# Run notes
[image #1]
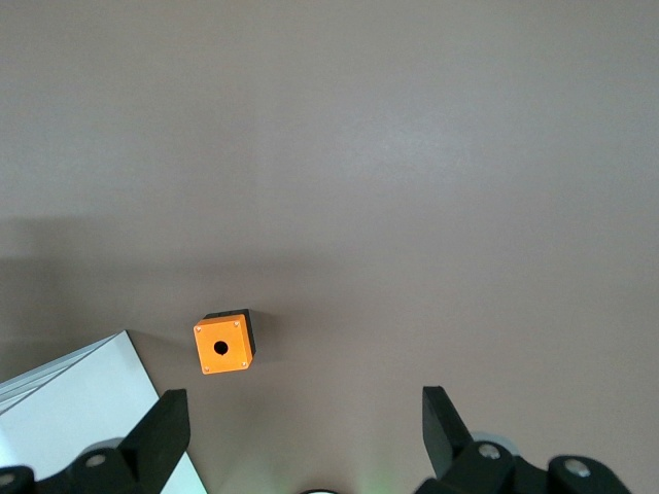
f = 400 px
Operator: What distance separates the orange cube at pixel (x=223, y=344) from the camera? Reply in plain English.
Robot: Roughly 60.9 cm.
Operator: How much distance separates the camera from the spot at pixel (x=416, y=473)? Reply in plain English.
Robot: The spot at pixel (x=416, y=473) sits about 69.8 cm away.
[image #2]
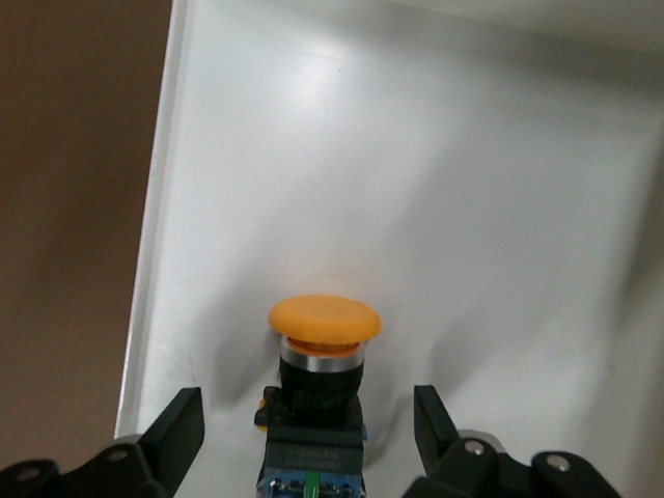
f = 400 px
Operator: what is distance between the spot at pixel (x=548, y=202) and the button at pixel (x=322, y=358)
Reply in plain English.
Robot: About 10.3 cm apart.
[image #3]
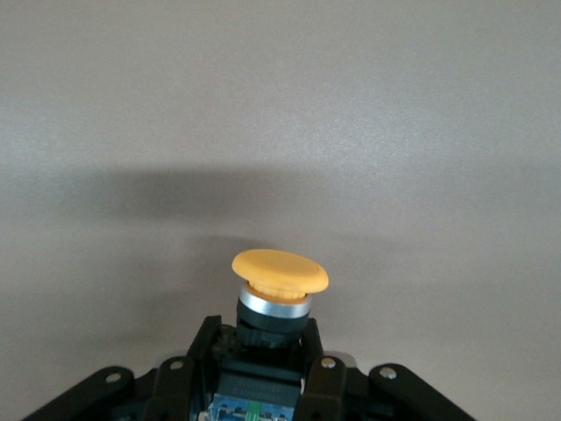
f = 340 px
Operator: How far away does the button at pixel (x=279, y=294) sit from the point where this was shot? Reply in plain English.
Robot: Maybe 13.1 cm.
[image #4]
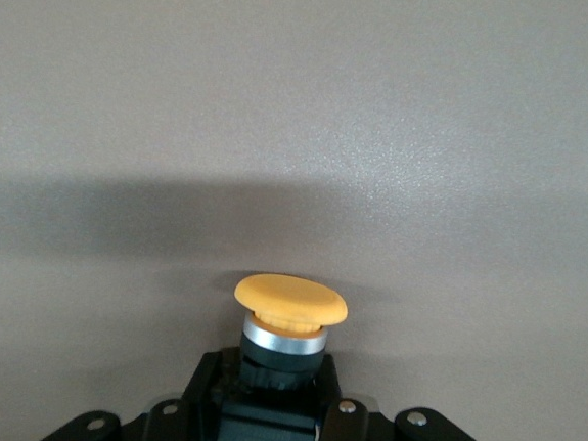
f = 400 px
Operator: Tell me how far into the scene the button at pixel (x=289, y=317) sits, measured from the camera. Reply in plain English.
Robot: It's about 12.8 cm away.
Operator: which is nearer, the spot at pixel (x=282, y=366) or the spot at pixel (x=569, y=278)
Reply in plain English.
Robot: The spot at pixel (x=282, y=366).
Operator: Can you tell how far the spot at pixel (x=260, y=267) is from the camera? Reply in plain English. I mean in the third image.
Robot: Its depth is about 13.6 cm.
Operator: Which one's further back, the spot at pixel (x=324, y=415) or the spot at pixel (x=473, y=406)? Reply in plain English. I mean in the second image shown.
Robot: The spot at pixel (x=473, y=406) is farther.
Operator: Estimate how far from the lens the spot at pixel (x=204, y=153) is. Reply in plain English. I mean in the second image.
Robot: Maybe 14.8 cm.
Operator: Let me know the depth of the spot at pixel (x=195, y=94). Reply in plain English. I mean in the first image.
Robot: 60.7 cm, roughly.
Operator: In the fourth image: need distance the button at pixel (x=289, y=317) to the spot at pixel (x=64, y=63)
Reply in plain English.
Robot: Just about 12.5 cm.
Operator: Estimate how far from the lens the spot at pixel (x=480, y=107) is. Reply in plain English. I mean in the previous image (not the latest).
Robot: Close to 19.5 cm.
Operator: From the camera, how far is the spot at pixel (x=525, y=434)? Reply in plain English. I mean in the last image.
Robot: Roughly 16.4 cm.
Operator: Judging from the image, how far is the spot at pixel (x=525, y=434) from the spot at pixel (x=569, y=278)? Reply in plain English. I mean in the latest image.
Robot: 6.9 cm or so.
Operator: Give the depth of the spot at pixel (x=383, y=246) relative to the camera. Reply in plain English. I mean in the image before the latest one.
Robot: 20.4 cm or so.
